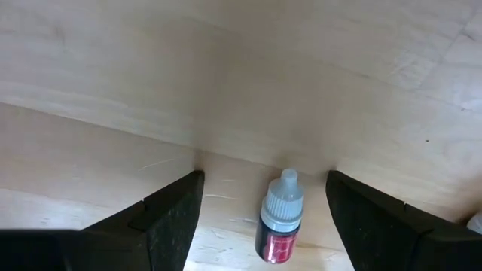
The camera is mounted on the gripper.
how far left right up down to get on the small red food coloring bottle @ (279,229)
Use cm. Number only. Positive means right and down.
0.4, 1.2
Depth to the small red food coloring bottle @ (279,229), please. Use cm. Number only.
9.7
